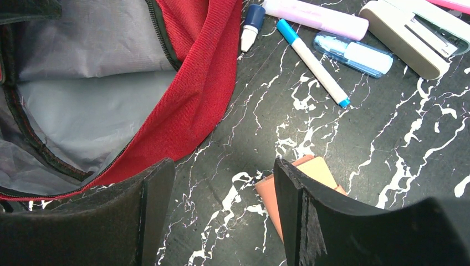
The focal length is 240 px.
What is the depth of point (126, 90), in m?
0.28
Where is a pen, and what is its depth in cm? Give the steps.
Position in the image: (323, 77)
Opposite edges: (279, 21), (346, 105)
Apparent span = sqrt((346 - 279)^2 + (105 - 21)^2) = 107 px
Actual span: about 12.3 cm
Depth = focal length * actual span / apparent span = 240 * 12.3 / 107 = 27.6 cm
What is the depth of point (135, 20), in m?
0.24
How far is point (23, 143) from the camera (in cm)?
28.5
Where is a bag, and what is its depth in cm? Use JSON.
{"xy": [139, 91], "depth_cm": 27.7}
